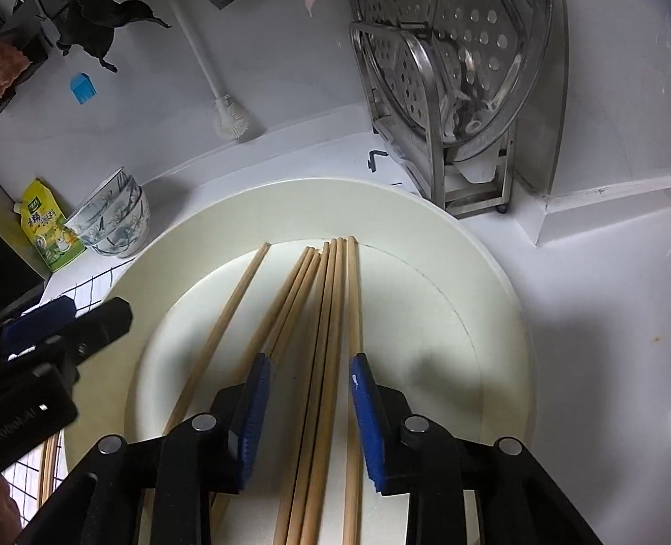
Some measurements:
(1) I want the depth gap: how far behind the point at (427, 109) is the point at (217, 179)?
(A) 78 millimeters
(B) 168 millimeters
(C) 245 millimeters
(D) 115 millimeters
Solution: C
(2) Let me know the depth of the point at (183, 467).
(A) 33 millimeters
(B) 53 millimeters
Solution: B
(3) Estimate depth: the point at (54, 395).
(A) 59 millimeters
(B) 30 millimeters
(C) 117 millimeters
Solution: A
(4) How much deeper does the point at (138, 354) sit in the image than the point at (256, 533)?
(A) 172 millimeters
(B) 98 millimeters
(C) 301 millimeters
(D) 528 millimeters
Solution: B
